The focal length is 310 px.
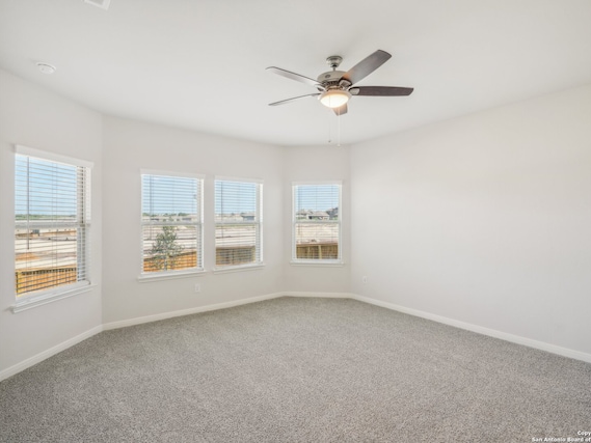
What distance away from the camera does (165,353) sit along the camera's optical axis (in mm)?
3282

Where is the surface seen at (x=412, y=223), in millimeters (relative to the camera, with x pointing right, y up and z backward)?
(1746, -31, -4716)

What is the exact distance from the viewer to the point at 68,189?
3409 millimetres

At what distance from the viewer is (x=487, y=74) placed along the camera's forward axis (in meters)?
2.90

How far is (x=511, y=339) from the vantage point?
12.0ft

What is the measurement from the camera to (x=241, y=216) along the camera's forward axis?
17.2ft

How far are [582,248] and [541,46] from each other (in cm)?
203

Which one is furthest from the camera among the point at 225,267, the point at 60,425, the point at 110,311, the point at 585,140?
the point at 225,267

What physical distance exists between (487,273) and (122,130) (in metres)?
4.95

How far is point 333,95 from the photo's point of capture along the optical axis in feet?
8.43

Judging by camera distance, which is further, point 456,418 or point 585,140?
point 585,140

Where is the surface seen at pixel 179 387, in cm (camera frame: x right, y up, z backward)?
(-98, -140, -262)

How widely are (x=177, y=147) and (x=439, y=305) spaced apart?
4317mm

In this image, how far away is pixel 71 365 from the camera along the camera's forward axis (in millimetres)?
2952

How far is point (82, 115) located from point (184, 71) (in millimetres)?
1666

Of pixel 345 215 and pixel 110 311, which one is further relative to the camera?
pixel 345 215

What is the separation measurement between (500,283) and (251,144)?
4.05 m

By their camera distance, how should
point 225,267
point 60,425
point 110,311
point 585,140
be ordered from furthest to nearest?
point 225,267
point 110,311
point 585,140
point 60,425

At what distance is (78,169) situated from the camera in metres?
3.56

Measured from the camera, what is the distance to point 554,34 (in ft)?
7.54

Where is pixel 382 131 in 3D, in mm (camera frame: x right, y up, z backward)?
(1308, 1360, -4746)

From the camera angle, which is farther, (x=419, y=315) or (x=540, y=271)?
(x=419, y=315)

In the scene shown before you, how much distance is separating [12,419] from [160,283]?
2.25 m
